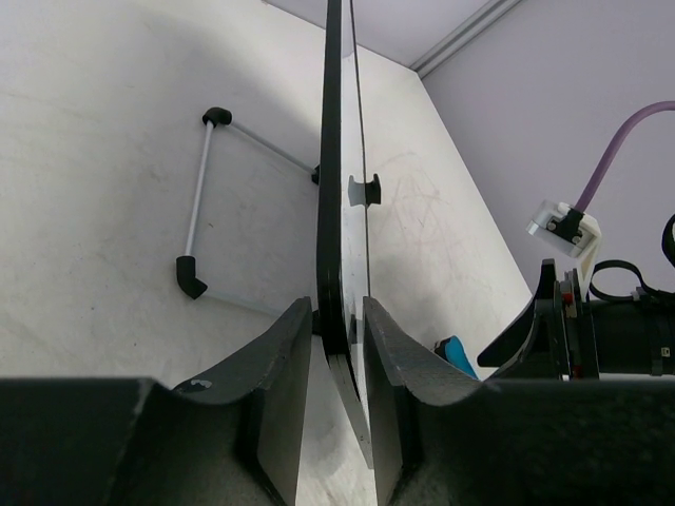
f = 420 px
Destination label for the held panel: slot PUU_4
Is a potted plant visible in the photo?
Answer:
No, there is no potted plant visible in the photo.
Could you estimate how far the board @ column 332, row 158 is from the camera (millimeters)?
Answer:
118 millimetres
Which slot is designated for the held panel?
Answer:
PUU_4
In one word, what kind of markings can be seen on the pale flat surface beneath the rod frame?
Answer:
Scuffs
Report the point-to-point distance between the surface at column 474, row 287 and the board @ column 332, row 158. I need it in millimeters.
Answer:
471 millimetres
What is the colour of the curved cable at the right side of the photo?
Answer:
Purple
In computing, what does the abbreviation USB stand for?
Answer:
Universal Serial Bus
